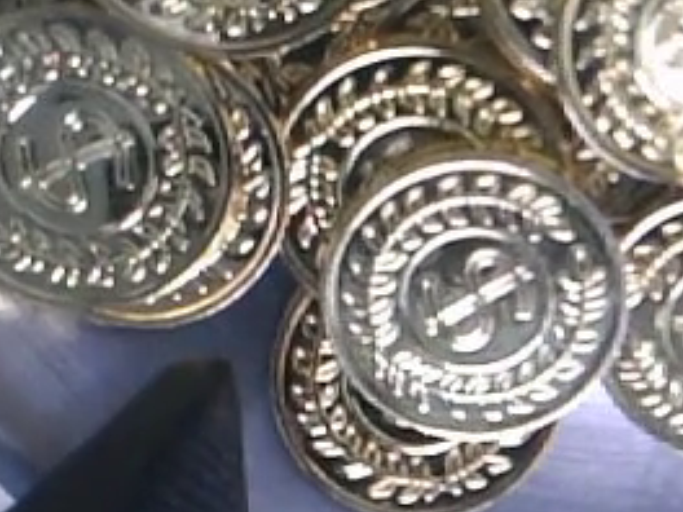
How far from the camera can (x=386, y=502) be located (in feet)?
0.51

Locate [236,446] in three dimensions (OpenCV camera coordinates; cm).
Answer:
(-0.9, 1.6, 11.3)

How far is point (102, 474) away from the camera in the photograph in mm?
98

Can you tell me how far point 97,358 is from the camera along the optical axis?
15.3 centimetres

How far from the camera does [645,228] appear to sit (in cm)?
14.1

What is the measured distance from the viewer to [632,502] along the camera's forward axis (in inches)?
6.08

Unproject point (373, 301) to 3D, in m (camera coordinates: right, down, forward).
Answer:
(0.004, 0.005, 0.145)

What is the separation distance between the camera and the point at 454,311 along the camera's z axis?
14.4 centimetres

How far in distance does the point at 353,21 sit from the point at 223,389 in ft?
0.15

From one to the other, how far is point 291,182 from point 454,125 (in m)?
0.02

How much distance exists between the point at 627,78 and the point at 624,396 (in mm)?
40

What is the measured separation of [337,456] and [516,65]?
5.1 cm

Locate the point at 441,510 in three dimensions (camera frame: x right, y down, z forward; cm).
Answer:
(1.2, 3.0, 15.5)

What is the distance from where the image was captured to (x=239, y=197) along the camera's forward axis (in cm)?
14.2

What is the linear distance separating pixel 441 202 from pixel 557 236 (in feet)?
0.04

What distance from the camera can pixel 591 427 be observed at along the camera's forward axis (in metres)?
0.15

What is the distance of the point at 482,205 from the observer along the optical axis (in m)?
0.14
